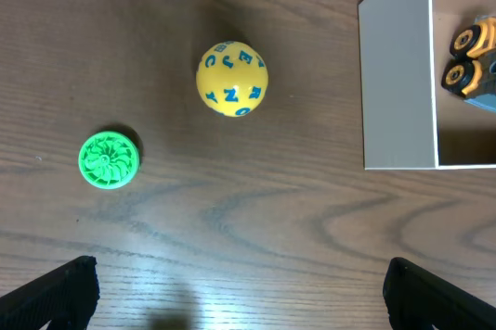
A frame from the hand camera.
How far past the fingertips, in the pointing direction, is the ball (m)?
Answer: about 0.184 m
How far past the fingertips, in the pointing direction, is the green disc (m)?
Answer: about 0.172 m
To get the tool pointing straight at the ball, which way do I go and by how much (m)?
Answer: 0.004 m to the left / 0.032 m up
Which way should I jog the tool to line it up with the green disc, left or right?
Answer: left
